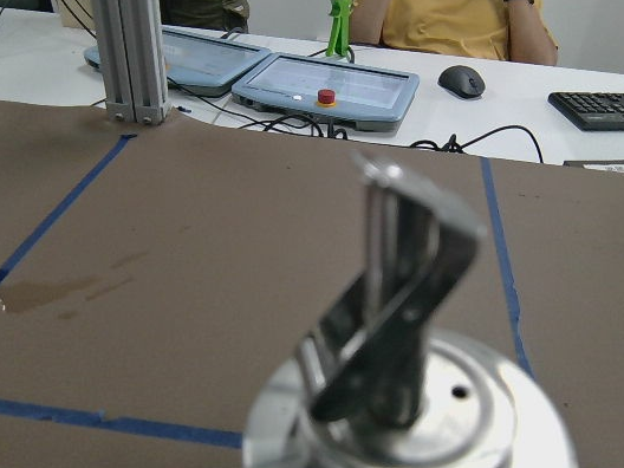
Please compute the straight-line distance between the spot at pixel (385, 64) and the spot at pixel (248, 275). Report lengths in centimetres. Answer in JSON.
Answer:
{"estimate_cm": 85.0}
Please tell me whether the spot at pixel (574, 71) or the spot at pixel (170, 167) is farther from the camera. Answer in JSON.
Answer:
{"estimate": "spot at pixel (574, 71)"}
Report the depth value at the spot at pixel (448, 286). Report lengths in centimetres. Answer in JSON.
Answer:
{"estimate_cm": 17.2}
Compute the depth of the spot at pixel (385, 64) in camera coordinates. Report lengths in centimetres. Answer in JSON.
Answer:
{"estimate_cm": 116.4}
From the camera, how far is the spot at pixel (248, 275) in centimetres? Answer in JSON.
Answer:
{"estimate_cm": 44.1}
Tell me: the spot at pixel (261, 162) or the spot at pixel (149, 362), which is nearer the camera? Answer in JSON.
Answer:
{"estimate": "spot at pixel (149, 362)"}
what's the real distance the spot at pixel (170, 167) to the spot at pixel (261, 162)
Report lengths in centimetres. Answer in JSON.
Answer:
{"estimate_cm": 9.4}
